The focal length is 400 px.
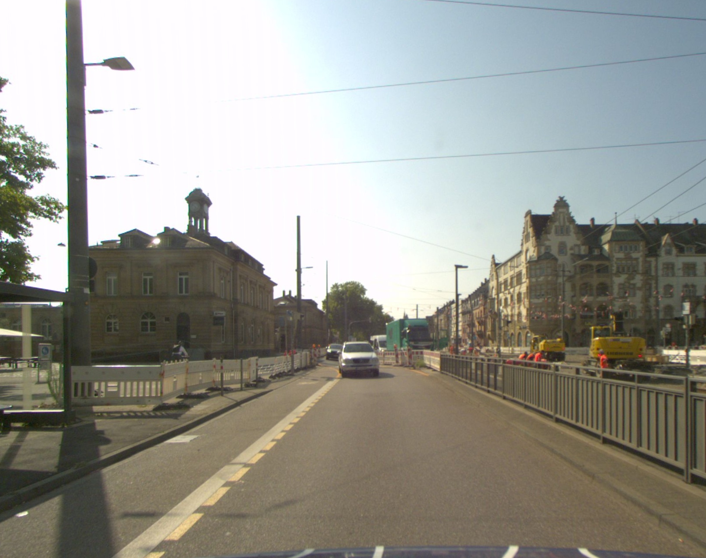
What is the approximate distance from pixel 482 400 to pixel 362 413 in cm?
321

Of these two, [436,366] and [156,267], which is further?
[156,267]

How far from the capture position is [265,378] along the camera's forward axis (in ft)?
65.4

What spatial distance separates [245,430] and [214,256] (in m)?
32.9

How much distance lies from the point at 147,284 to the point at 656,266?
72.6 meters

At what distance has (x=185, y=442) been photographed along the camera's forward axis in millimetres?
7241

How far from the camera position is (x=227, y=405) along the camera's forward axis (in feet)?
35.3

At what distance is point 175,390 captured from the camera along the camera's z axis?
10.7 meters

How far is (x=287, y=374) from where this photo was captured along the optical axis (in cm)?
2057

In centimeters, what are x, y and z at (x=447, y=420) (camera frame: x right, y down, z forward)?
(204, 301, 797)

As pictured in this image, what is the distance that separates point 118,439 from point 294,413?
151 inches

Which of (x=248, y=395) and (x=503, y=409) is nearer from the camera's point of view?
(x=503, y=409)

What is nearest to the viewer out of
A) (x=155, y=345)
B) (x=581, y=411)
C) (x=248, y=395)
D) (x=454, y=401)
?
(x=581, y=411)

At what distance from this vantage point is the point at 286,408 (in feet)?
34.3

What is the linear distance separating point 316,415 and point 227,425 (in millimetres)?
2007

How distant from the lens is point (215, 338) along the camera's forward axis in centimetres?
3741

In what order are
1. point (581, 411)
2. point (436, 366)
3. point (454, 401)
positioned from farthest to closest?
point (436, 366) > point (454, 401) > point (581, 411)

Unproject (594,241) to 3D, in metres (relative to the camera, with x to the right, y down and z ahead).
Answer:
(40.87, -6.08, 66.15)

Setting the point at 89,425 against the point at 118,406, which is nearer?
the point at 89,425

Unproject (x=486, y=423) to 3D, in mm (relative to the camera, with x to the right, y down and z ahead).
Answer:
(2677, 2883, 7390)

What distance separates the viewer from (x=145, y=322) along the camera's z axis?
38.7 m

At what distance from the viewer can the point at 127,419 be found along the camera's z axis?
8923 mm

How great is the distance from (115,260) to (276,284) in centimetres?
2224
